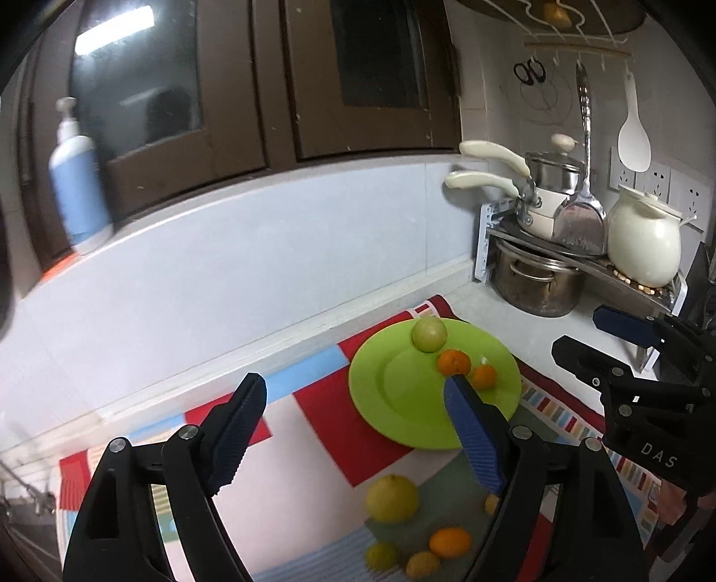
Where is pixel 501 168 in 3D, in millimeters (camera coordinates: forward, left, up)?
(442, -291, 268)

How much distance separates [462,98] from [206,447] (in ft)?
2.073

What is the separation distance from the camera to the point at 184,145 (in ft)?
0.811

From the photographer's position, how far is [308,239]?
0.328 metres

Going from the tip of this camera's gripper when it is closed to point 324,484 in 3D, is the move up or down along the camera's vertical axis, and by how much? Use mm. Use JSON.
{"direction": "down", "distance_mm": 148}

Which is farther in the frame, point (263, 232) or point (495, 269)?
point (495, 269)

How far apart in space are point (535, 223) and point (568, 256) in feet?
0.263

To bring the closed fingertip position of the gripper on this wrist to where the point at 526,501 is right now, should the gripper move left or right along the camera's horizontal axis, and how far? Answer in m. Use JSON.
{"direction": "right", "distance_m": 0.041}

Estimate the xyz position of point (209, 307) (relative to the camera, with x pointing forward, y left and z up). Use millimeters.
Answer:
(292, 171, -4)

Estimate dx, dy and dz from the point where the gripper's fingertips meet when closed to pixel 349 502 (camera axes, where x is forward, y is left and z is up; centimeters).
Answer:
(8.6, 0.5, -15.7)

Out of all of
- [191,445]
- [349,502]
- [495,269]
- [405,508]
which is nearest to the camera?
[191,445]

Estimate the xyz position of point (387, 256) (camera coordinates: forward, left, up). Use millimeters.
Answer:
(409, -48, 71)

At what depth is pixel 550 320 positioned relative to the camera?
1.327 ft

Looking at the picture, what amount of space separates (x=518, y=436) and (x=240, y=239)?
0.984 feet

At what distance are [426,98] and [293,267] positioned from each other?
397mm

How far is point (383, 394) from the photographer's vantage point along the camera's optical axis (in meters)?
0.320

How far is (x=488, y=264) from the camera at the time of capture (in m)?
0.510

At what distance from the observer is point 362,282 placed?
0.404m

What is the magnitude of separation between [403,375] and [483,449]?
0.920 ft

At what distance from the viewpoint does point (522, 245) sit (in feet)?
1.308

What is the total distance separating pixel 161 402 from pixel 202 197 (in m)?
0.266

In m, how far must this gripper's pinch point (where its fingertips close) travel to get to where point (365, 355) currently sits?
0.237

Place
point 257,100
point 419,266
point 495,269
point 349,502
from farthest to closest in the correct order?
point 495,269 → point 419,266 → point 257,100 → point 349,502

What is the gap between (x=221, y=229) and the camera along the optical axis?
10.41 inches

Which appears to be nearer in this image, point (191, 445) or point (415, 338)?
point (191, 445)

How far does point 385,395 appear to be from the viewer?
32.0 cm
